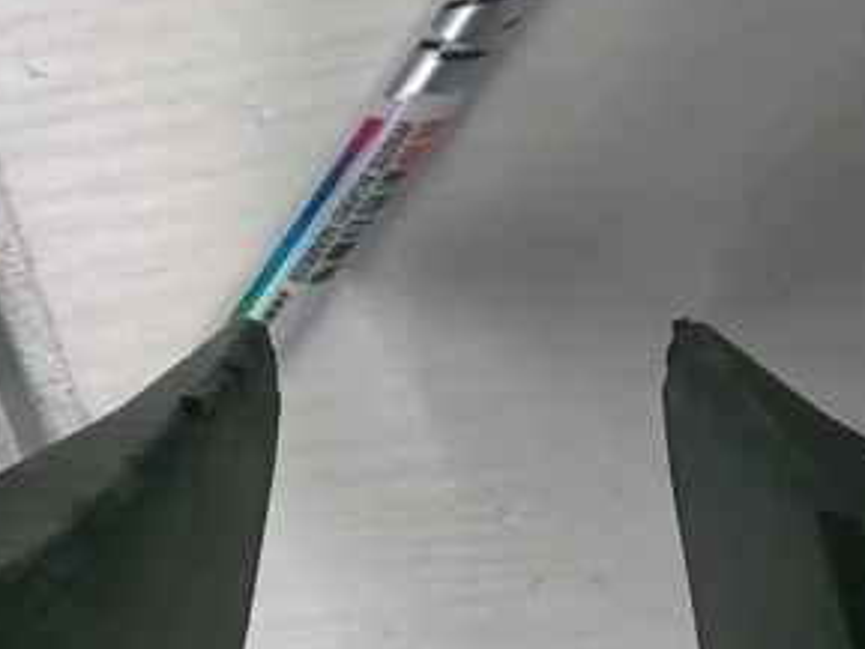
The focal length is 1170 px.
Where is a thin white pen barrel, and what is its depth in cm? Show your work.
Pixel: (468, 28)
Edges: (381, 84), (445, 127)
Span in the image = √((445 − 381)² + (127 − 84)²) = 77 px
Physical span ≈ 1.0 cm
Distance from the camera = focal length × physical span ÷ span in the image = 1170 × 1.0 ÷ 77 = 15.2 cm
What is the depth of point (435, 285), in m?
0.164
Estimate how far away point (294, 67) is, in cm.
15.9
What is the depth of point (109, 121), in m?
0.170
